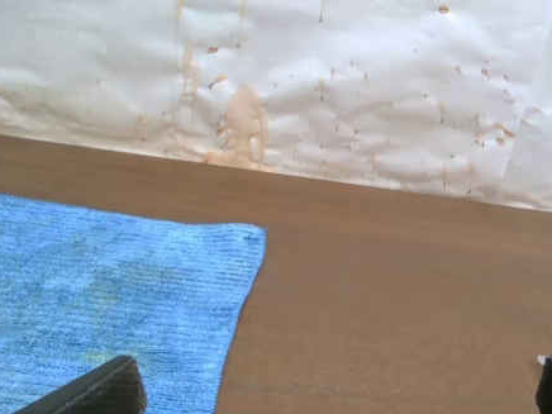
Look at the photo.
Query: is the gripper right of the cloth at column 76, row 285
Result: Yes
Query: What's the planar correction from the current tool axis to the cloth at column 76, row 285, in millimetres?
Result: Left: 233 mm, then down: 126 mm
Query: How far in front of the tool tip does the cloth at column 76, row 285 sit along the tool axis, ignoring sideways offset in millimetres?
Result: 207 mm
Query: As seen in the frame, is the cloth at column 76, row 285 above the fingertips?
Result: Yes
